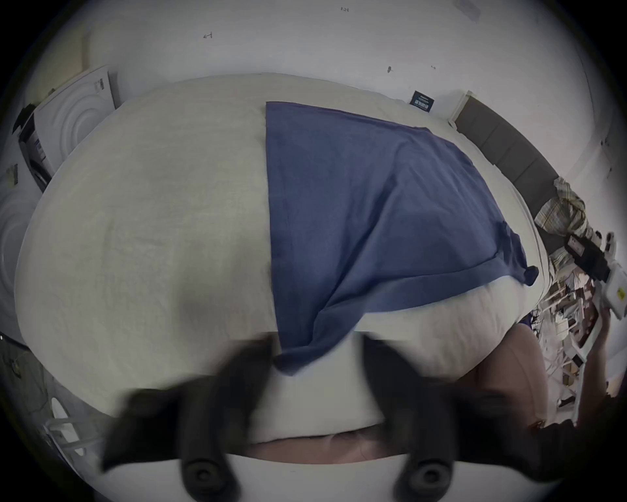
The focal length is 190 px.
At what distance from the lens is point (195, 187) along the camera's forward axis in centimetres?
19.0

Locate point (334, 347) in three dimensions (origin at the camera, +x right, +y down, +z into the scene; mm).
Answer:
(17, 80, 142)

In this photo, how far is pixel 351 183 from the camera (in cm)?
24.4

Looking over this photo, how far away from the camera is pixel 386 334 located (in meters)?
0.162

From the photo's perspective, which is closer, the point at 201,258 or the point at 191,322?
the point at 191,322

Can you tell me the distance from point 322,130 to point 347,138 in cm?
5.0

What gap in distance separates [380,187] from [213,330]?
0.274 meters

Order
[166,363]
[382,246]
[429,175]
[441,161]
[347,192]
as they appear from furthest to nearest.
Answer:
[441,161]
[429,175]
[347,192]
[382,246]
[166,363]

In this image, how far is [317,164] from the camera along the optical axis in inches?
9.77

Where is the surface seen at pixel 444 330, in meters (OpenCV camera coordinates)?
(0.158, 0.095, 0.175)

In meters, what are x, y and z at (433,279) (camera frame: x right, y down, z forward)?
(0.144, 0.034, 0.194)

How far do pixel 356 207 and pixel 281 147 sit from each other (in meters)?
0.148

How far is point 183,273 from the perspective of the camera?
144 mm

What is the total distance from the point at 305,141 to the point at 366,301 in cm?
26.1

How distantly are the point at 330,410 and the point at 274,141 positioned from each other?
344 mm

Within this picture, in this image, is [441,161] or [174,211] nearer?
[174,211]

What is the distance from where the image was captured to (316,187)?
8.87 inches

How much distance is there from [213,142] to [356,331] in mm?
327

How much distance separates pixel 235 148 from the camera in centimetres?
23.6

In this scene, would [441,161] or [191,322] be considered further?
[441,161]

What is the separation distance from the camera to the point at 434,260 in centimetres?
21.2

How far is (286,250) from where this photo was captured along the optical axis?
177 millimetres

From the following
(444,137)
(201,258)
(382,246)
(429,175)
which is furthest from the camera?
(444,137)
